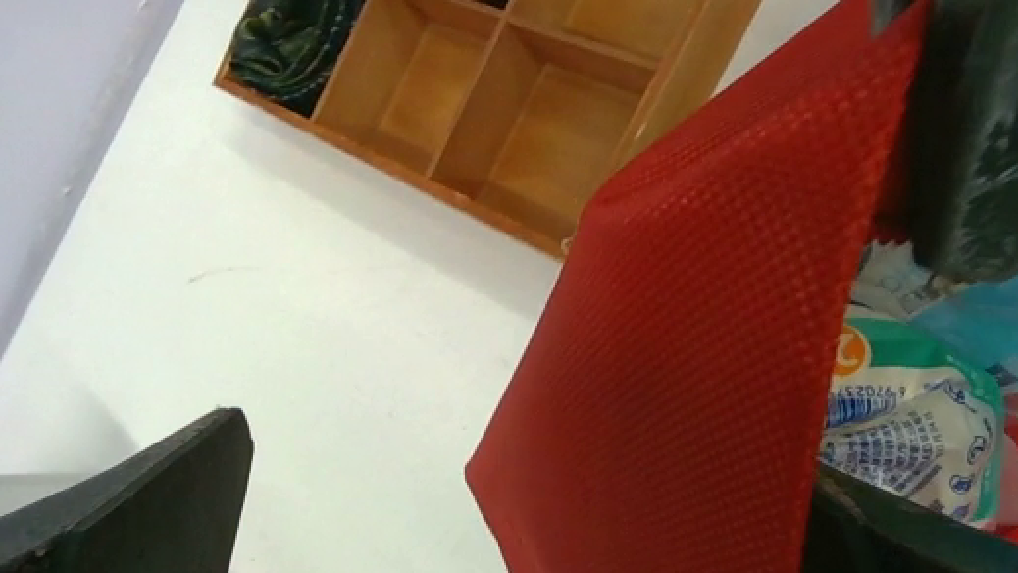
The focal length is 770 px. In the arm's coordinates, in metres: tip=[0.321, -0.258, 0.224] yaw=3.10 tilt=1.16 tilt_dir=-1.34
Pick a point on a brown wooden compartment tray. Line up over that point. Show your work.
Brown wooden compartment tray: at (503, 110)
Spot straight below the gripper: (721, 453)
Gap right in the image ≈ -0.089 m
Gap up in the image ≈ 0.167 m
Image right, in the arm's axes = (cos(yaw), sin(yaw)) = (cos(3.10), sin(3.10)) = (-0.999, 0.042)
Image up, in the arm's axes = (-sin(yaw), cos(yaw)) = (-0.042, -0.999)
Move = gap right * image right + gap up * image up = -0.089 * (-0.999, 0.042) + 0.167 * (-0.042, -0.999) = (0.082, -0.171) m
New position = tip + move = (0.321, -0.258) + (0.082, -0.171) = (0.403, -0.429) m
Distance to move = sqrt(0.082^2 + (-0.171)^2) = 0.190 m
Already lined up (within 0.02 m)? 0.190 >= 0.02, so no
